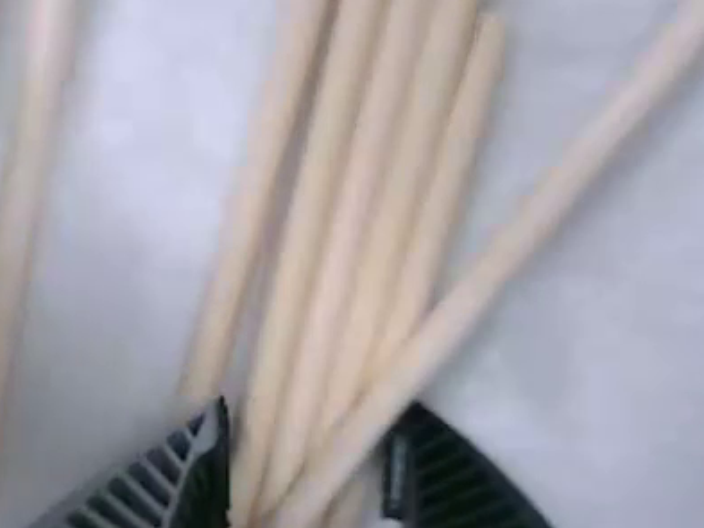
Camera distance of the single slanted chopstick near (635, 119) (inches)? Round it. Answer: 4
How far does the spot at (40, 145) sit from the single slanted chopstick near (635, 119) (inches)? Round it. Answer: 3
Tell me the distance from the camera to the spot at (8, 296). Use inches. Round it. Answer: 5
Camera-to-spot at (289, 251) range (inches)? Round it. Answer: 5
